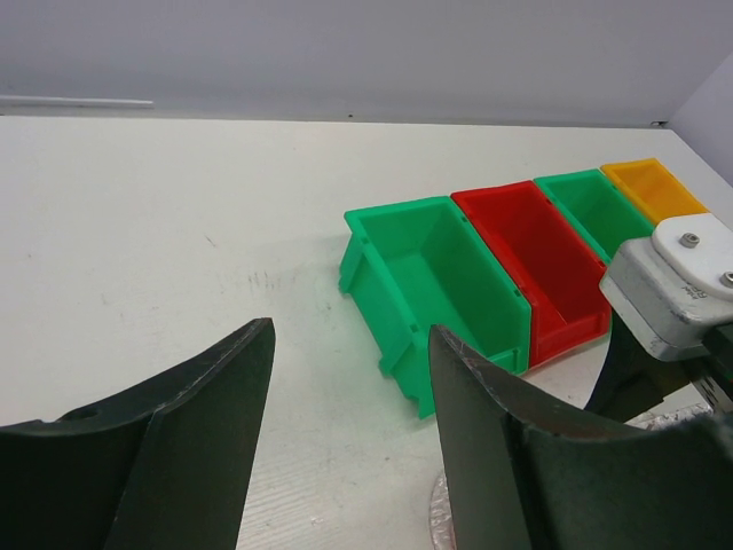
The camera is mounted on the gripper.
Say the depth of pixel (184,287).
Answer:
40.2 centimetres
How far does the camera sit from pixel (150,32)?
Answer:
48.7 centimetres
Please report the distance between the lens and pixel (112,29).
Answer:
47.3 centimetres
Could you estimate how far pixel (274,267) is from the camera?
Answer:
44.0 centimetres
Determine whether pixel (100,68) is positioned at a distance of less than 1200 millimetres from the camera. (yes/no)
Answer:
yes
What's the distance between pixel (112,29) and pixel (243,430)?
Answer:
52.5 centimetres
